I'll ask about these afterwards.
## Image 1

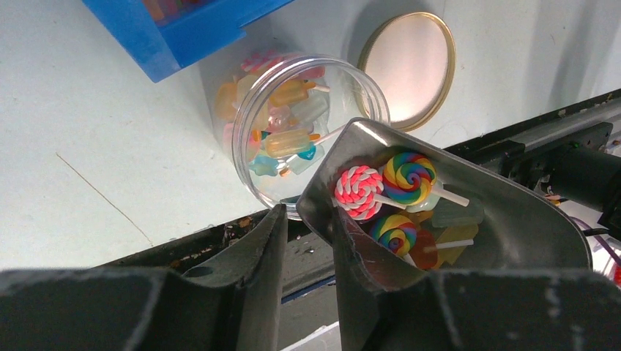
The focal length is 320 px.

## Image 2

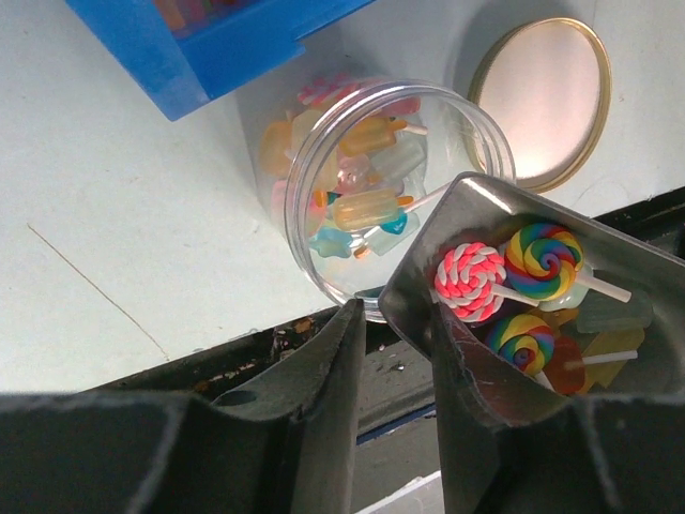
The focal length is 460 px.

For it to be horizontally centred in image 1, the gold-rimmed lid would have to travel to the left.
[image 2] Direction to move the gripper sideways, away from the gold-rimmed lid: left.
